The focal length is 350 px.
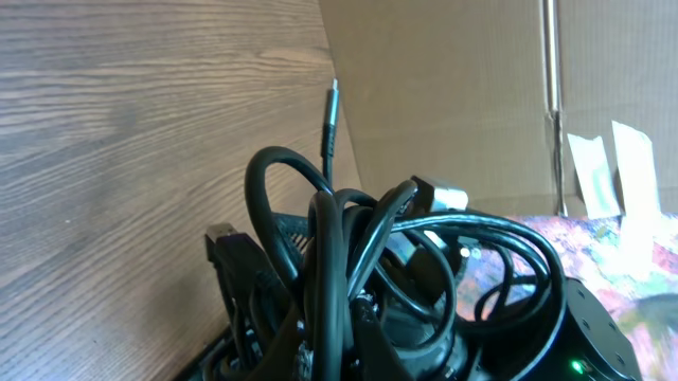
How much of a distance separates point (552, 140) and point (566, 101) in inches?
2.91

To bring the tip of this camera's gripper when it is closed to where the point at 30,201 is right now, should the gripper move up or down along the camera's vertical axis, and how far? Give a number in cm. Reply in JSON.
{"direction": "up", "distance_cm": 2.4}

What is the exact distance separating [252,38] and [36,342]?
49.2 centimetres

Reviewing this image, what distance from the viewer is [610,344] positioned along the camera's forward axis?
0.201 m

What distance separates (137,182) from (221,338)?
0.244m

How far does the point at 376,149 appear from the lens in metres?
0.837

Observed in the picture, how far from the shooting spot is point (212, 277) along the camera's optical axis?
476mm

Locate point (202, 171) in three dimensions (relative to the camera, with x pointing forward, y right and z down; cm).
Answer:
(47.3, -18.9, -2.6)

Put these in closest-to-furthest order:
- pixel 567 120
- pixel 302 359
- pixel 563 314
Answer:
pixel 302 359 < pixel 563 314 < pixel 567 120

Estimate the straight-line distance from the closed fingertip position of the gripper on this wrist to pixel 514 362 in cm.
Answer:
17.9

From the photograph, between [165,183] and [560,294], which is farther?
[165,183]

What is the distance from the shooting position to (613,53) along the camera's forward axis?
562mm

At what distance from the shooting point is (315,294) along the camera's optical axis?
0.081 m

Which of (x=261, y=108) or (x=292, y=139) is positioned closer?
(x=261, y=108)

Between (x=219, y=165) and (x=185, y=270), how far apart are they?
15.3 cm

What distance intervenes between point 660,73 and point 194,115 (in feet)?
2.354

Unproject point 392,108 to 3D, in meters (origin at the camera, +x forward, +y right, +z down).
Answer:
(0.781, 0.118, -0.188)

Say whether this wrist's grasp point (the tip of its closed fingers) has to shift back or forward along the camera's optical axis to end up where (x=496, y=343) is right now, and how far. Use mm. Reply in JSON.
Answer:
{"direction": "forward", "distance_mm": 130}

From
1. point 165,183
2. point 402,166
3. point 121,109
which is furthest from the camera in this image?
point 402,166

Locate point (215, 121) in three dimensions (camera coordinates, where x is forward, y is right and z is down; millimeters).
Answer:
(499, -181, -102)

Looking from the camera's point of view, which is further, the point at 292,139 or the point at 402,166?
the point at 402,166

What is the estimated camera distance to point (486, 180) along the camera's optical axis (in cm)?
73.8

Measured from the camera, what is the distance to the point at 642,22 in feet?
1.754

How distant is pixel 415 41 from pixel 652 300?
686 millimetres

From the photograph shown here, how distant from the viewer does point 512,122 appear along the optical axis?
2.208ft

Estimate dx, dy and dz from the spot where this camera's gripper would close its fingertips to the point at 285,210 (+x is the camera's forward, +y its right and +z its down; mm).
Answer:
(526, -98, 0)

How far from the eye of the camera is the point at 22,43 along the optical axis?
31.2 cm
